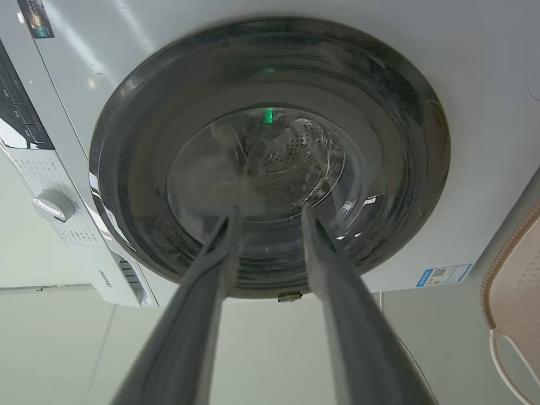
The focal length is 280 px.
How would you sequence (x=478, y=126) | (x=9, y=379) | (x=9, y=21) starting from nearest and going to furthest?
(x=9, y=21) → (x=478, y=126) → (x=9, y=379)

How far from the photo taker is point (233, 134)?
15.35 inches

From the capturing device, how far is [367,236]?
46.7 centimetres

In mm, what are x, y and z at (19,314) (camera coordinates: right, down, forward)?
(-1339, 601, 1429)

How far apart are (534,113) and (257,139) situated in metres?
0.409

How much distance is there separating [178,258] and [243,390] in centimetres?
86.5

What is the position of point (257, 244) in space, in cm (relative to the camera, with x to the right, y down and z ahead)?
(-2.4, 8.2, 54.0)

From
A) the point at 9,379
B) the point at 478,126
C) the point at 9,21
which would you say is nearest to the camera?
the point at 9,21

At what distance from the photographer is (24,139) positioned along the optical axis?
1.234 ft

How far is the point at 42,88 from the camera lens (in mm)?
334

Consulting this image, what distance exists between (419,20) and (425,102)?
0.091m

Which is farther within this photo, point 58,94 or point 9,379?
point 9,379

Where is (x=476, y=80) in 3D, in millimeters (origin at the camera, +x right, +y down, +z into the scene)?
(269, -159, 357)

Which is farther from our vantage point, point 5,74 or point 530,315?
point 530,315

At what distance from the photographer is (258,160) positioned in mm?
434

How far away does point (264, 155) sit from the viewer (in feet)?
1.412

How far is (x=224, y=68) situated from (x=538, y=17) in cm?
38.3

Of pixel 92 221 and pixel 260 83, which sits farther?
pixel 92 221

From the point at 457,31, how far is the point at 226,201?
15.20 inches

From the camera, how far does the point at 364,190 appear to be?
423 mm

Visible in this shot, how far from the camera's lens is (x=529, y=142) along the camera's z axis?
0.427 metres

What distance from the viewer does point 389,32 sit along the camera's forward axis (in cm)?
31.0

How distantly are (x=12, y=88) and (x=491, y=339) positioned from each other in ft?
2.535
